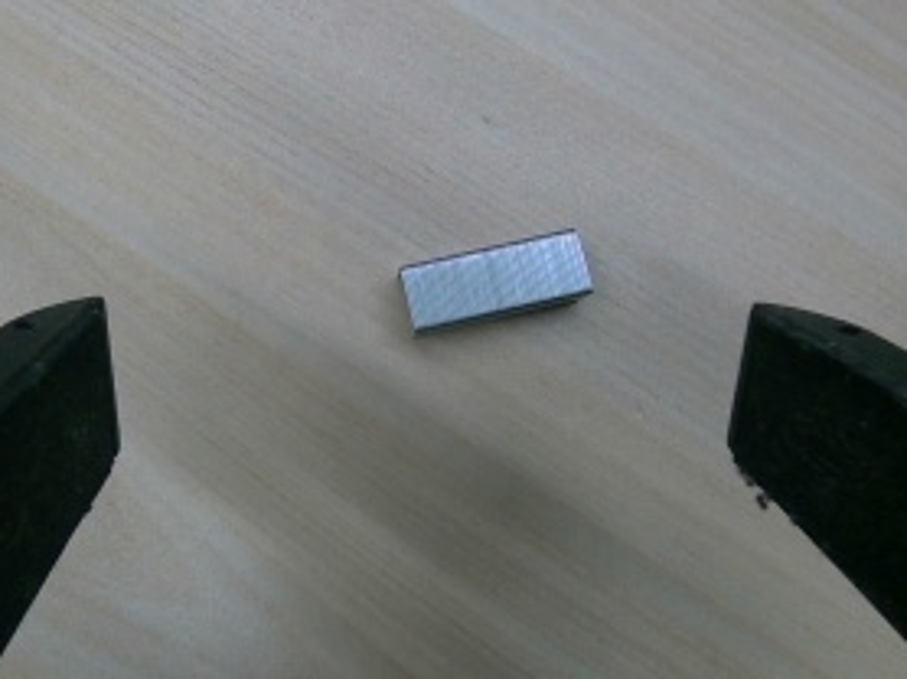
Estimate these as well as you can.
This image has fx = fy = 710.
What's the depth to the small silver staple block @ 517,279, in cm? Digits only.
13.0

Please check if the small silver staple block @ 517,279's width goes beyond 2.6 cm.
no

